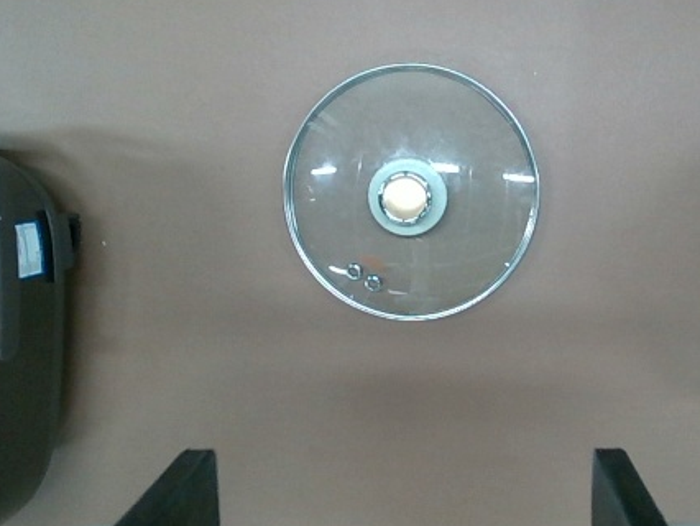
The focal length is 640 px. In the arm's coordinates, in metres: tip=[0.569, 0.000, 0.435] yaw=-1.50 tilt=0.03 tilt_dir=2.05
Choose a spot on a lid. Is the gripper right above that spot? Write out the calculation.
Lid: pixel (411, 166)
Where the gripper would land: (451, 240)
Gap right in the picture ~ -0.034 m
Gap up in the picture ~ 0.071 m
Picture right, in the arm's axes = (cos(yaw), sin(yaw)) = (cos(-1.50), sin(-1.50)) = (0.071, -0.997)
Picture up, in the arm's axes = (-sin(yaw), cos(yaw)) = (0.997, 0.071)
Move = gap right * picture right + gap up * picture up = -0.034 * (0.071, -0.997) + 0.071 * (0.997, 0.071) = (0.068, 0.039) m
Goal = tip + move = (0.569, 0.000) + (0.068, 0.039) = (0.637, 0.039) m
Distance to move = sqrt(0.068**2 + 0.039**2) = 0.078 m
Lined up (within 0.02 m)? 0.078 >= 0.02, so no
